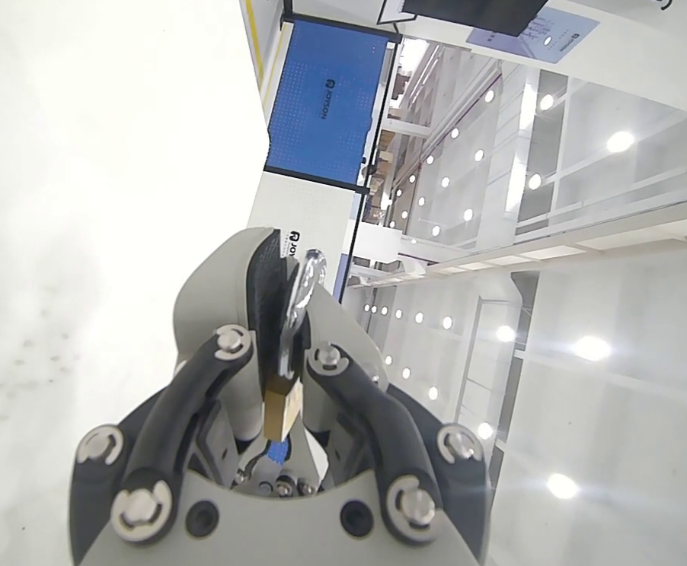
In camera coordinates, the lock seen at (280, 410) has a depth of 12.3 centimetres.
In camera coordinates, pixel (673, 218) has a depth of 356.9 centimetres.
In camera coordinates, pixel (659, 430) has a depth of 375.7 centimetres.
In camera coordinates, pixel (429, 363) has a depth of 652.7 centimetres.
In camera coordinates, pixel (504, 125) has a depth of 508.6 centimetres.
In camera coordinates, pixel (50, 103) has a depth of 13.9 centimetres.
